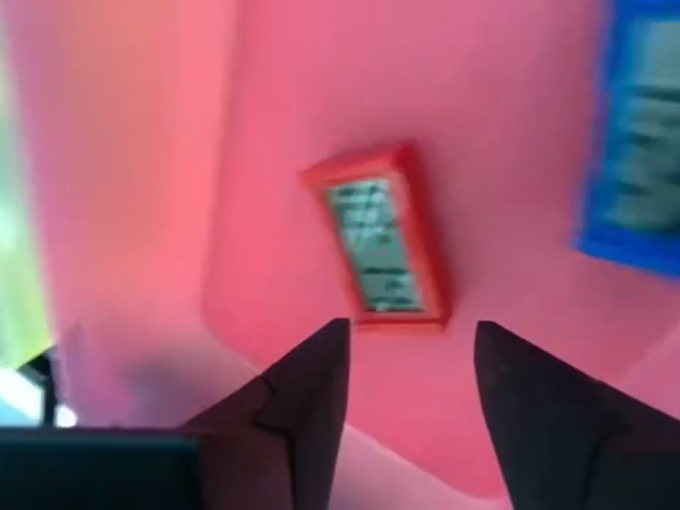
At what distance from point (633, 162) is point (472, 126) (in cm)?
4.4

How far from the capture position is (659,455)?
0.045m

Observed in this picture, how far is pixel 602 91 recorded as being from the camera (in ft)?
0.368

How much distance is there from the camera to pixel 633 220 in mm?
109

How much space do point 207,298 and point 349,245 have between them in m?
0.099

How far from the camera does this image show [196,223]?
19.6 centimetres

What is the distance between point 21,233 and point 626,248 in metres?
0.203

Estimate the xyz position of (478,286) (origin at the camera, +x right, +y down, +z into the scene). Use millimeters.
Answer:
(48, 11, 155)

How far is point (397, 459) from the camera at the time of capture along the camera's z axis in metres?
0.217

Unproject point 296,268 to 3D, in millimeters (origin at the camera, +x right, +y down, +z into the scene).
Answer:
(-17, 6, 188)

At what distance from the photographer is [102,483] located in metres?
0.038

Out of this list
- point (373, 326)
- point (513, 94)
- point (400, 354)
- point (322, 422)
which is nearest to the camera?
point (322, 422)

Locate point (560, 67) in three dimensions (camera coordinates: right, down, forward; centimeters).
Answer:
(5.7, -4.8, 11.4)

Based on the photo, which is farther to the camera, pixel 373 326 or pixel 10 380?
pixel 10 380

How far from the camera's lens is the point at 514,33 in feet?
0.380

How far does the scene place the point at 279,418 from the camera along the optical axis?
0.062 meters

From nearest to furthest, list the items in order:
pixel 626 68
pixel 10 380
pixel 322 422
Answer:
pixel 322 422
pixel 626 68
pixel 10 380

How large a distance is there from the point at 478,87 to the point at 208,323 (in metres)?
0.168

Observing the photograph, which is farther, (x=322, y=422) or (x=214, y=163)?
(x=214, y=163)

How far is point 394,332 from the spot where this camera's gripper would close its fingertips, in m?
0.054

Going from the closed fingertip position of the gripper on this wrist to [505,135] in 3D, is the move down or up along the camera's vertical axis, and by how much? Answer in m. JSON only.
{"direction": "up", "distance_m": 0.054}

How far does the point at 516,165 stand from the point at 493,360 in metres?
0.066

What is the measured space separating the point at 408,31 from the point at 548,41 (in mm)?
38

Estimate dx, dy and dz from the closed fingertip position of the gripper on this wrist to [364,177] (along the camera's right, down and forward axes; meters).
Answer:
(-0.009, -0.043, 0.029)

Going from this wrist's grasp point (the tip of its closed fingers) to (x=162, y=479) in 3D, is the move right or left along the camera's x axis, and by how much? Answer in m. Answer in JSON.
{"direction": "left", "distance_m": 0.031}

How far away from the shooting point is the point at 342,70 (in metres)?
0.141

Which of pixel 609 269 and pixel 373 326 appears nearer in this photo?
pixel 609 269
